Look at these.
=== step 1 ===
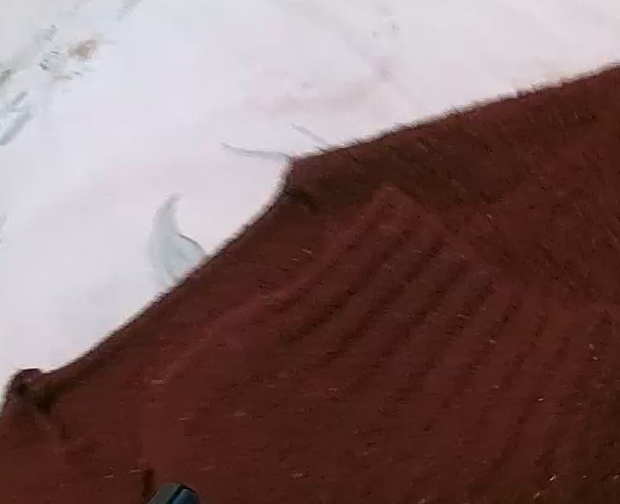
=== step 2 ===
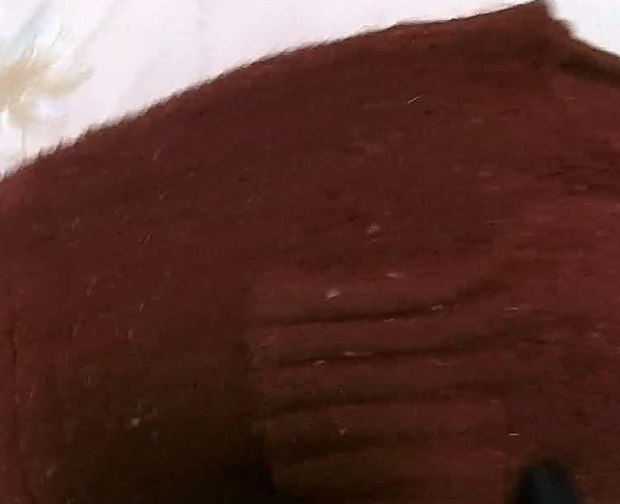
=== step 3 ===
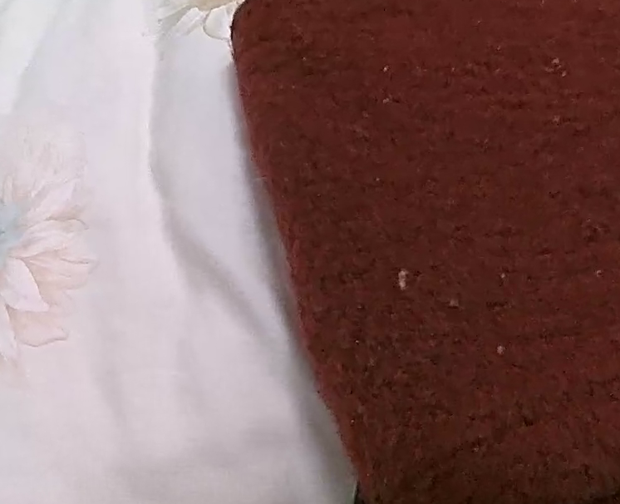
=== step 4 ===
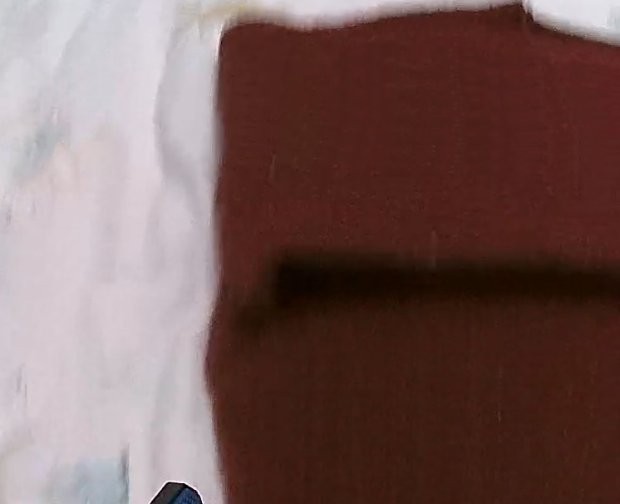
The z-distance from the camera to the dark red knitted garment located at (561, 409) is 16.3 cm.
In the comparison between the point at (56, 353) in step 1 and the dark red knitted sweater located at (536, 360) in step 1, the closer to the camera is the dark red knitted sweater located at (536, 360) in step 1.
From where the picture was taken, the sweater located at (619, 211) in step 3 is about 10.4 cm away.
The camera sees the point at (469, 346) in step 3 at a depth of 9.6 cm.
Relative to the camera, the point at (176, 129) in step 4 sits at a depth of 26.2 cm.
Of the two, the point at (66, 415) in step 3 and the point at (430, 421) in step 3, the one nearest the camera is the point at (430, 421) in step 3.
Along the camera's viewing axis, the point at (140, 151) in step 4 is 25.5 cm out.
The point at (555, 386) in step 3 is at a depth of 8.7 cm.
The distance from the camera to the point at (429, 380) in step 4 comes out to 17.3 cm.
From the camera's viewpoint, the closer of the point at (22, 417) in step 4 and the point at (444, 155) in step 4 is the point at (22, 417) in step 4.
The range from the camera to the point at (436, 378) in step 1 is 13.5 cm.
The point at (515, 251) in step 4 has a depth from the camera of 19.9 cm.
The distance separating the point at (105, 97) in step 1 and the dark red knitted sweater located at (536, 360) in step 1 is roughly 33.4 cm.
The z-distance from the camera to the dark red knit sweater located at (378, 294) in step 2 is 11.9 cm.
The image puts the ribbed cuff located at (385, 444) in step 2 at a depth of 10.7 cm.
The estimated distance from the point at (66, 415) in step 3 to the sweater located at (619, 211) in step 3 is 15.8 cm.
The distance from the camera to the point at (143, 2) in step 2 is 18.9 cm.
